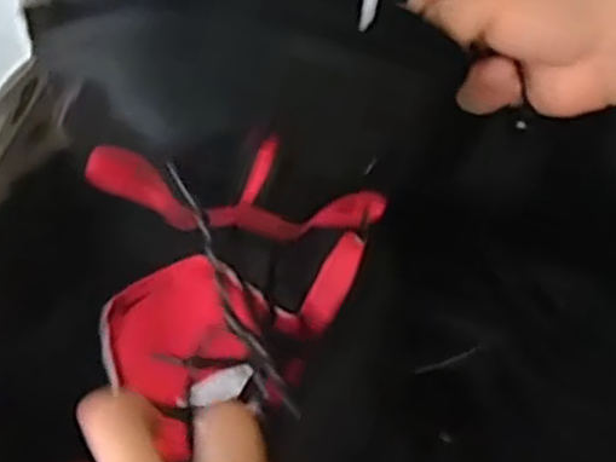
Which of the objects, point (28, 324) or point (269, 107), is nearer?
point (269, 107)

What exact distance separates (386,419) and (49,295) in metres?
0.170

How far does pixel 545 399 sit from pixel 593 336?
0.058 m

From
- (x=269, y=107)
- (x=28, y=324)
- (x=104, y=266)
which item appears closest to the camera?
(x=269, y=107)

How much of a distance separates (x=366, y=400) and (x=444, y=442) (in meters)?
0.036

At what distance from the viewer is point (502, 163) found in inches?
18.96

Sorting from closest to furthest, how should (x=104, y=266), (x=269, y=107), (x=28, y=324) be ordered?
1. (x=269, y=107)
2. (x=28, y=324)
3. (x=104, y=266)

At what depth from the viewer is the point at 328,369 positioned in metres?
0.345

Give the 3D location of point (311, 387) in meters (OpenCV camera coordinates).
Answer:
(0.001, 0.064, 0.343)

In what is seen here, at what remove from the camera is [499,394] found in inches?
13.61

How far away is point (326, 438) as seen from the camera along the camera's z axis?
1.114 ft

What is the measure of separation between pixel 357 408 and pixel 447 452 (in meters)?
0.041

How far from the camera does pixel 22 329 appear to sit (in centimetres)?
37.4

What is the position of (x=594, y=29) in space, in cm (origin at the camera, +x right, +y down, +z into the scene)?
(11.7, -8.3, 35.1)

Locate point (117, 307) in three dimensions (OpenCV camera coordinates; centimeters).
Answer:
(-9.0, 3.6, 38.9)

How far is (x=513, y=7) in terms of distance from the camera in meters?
0.353

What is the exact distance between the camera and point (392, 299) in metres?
0.350

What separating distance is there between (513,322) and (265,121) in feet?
0.456

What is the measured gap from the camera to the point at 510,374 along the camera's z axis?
0.346 meters

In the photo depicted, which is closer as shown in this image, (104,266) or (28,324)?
(28,324)

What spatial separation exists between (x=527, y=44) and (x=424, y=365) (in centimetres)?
14.4

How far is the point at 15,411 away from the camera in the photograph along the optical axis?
343 mm
